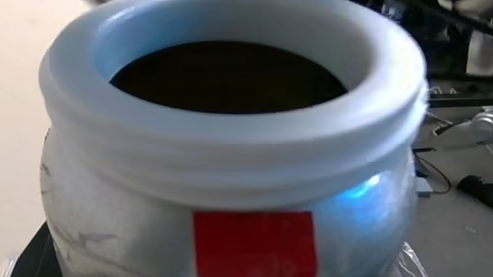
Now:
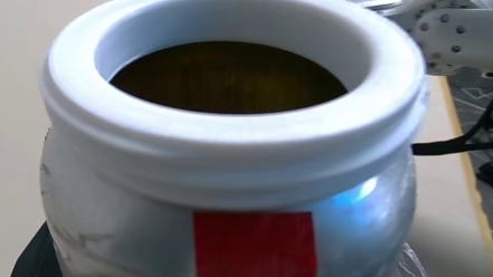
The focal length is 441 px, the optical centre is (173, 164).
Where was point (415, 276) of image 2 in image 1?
on the gripper
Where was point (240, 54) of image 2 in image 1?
on the gripper
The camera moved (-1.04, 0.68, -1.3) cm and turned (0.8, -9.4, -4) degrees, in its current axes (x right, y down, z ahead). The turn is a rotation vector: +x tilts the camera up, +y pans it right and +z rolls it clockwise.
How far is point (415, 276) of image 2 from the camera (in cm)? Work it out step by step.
In image 1: it moves with the camera, so can't triangulate
Depth: about 8.1 cm
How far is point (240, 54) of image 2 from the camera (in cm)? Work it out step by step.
In image 1: it moves with the camera, so can't triangulate
Depth: about 9.0 cm
